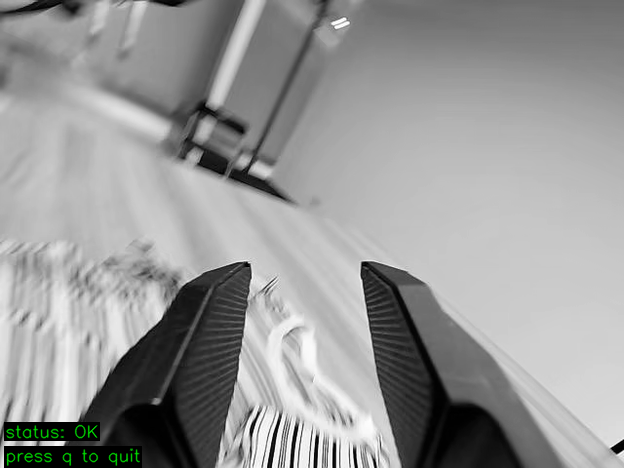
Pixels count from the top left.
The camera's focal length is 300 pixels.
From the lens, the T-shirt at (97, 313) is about 255 mm away.
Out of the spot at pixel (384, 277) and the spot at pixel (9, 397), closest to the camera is the spot at pixel (384, 277).
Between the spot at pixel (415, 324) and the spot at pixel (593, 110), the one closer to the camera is the spot at pixel (415, 324).
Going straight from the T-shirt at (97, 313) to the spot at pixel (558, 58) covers 1871 mm.
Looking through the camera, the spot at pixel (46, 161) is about 446 mm away.
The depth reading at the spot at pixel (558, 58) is 1283 mm.
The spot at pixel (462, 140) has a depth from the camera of 1562 mm.
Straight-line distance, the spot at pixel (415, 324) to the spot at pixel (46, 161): 591 mm.
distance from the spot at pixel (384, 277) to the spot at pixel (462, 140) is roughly 1776 mm
